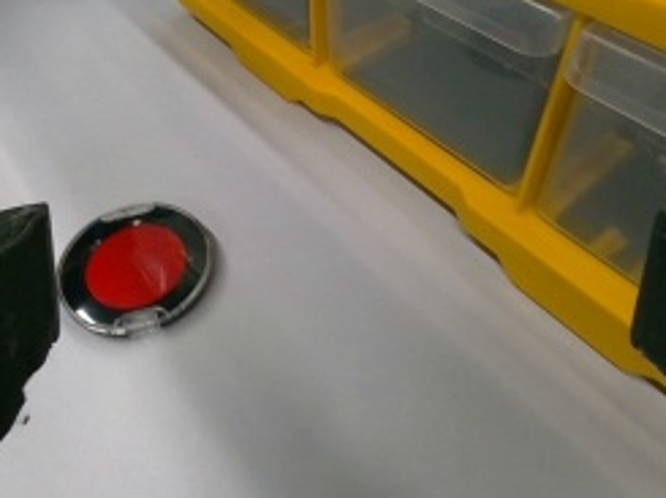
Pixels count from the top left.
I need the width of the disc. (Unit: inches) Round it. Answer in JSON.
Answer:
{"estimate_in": 2}
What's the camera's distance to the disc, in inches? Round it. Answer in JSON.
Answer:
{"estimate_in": 9}
